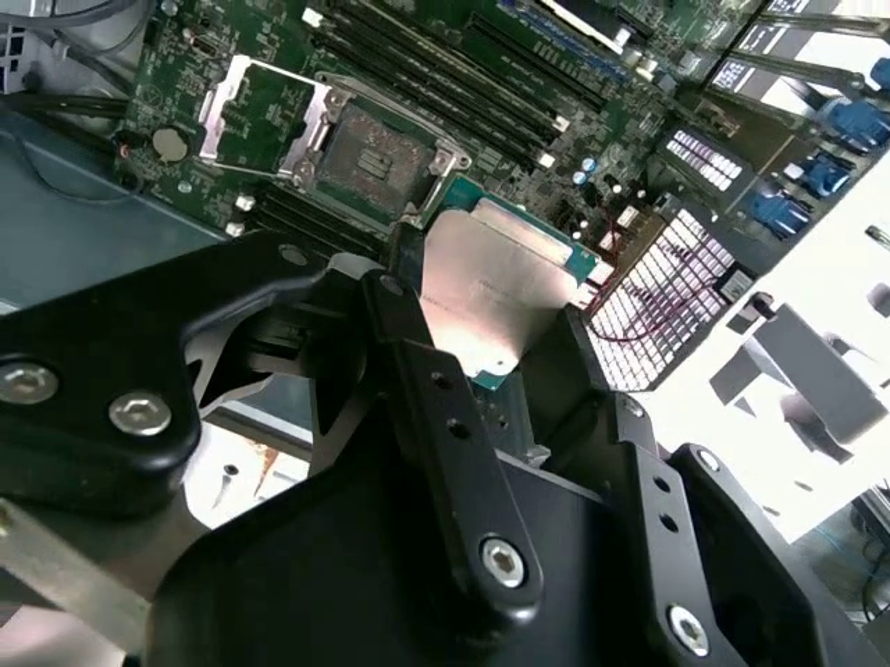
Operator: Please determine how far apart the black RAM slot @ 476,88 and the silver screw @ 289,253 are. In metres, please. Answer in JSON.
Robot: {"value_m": 0.248}
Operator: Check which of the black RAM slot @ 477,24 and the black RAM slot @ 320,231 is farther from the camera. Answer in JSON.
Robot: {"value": "black RAM slot @ 320,231"}
